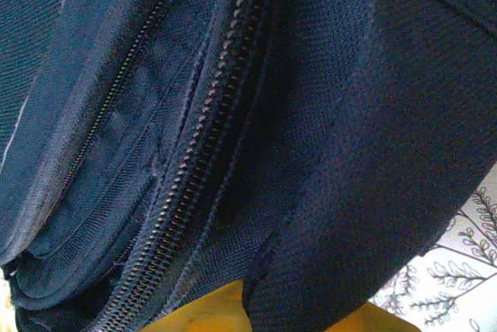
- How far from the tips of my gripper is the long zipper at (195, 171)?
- 39 mm.
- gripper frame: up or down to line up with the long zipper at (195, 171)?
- Up.
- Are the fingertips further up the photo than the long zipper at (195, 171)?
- No.
